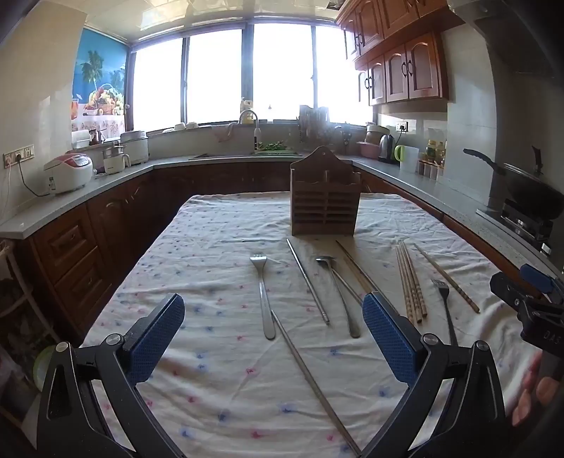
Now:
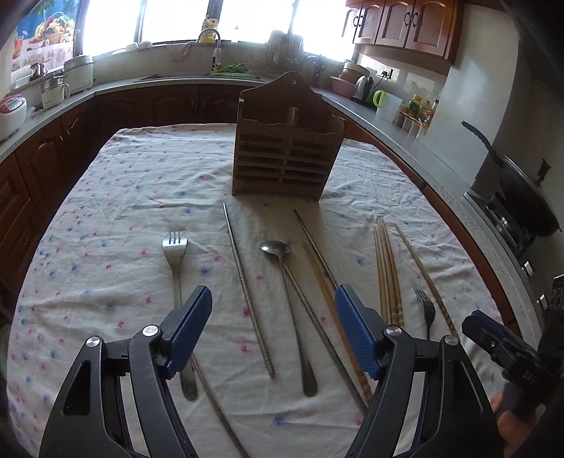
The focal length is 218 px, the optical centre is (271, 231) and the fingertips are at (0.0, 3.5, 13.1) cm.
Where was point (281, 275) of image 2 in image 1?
[330, 273]
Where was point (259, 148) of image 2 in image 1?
[308, 199]
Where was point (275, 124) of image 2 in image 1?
[316, 183]
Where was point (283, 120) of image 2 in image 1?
[321, 179]
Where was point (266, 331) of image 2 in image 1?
[322, 301]
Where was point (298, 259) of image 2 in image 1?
[340, 265]
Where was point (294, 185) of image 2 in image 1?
[334, 224]
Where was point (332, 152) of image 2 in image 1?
[356, 197]
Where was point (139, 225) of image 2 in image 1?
[229, 251]
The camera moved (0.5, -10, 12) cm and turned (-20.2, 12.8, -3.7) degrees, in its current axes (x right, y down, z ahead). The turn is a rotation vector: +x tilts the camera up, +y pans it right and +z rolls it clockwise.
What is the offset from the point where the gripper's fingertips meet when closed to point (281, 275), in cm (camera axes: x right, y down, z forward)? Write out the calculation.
Match in image 1: (330, 273)
Lens distortion: small
Without the rotation = (330, 273) rotated by (20.2, -12.8, 3.7) degrees = (279, 197)
Parallax in y = 197 - 275 = -78 px
Pixels from centre = 197 - 231 = -34 px
Depth = (focal length * move down - pixels from centre * move ahead) / parallax = (218 * (-10) - (-34) * 12) / (-78) = (-2180 - (-408)) / (-78) = -1772 / (-78) = 22.7 cm
Right of the camera = (x - centre x) * depth / focal length = (281 - 271) * 22.7 / 218 = 1.0 cm
Down from the camera = (y - centre y) * depth / focal length = (275 - 231) * 22.7 / 218 = 4.6 cm
Offset = (right, down, depth) - fingertips = (1.0, 4.6, 22.7) - (0.0, 3.5, 13.1) = (1.0, 1.1, 9.6) cm
Between the fingers? no
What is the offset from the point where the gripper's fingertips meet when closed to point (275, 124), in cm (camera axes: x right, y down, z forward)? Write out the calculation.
Match in image 1: (316, 183)
Lens distortion: too large to triangulate
Depth ≈ 24.9 cm
Right of the camera ≈ 0.6 cm
Down from the camera ≈ -13.3 cm
Offset = (right, down, depth) - fingertips = (0.6, -13.3, 24.9) - (0.0, 3.5, 13.1) = (0.6, -16.8, 11.8) cm
Between the fingers? no
